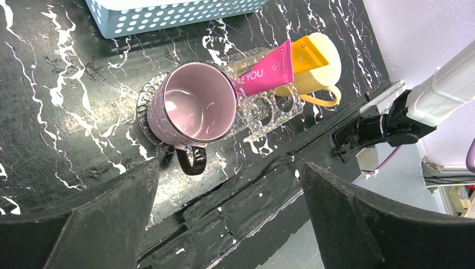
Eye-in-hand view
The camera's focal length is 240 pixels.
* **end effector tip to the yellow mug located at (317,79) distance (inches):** 9.7
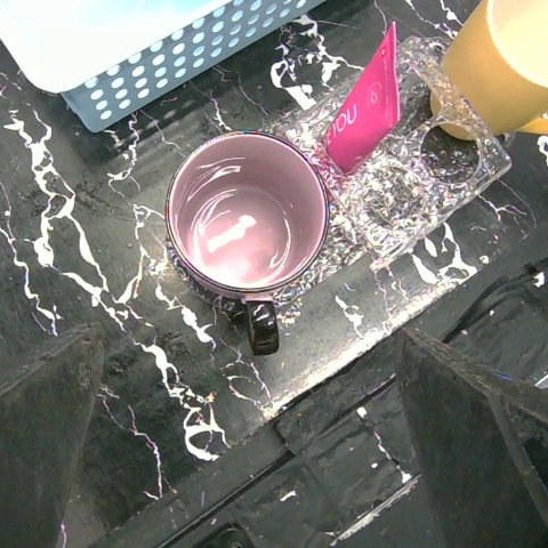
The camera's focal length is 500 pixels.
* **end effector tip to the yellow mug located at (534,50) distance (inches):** 9.9
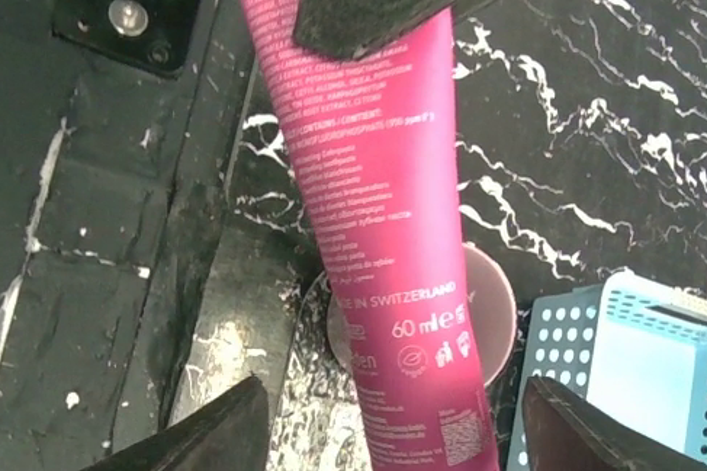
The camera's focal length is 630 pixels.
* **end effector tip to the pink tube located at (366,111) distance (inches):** 2.4
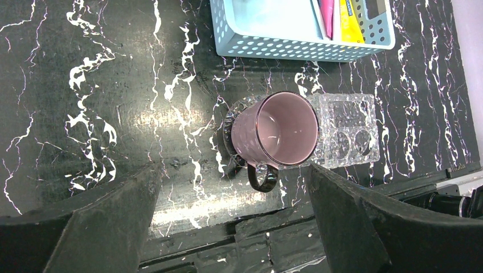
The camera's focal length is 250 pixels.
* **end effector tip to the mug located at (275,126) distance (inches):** 9.4
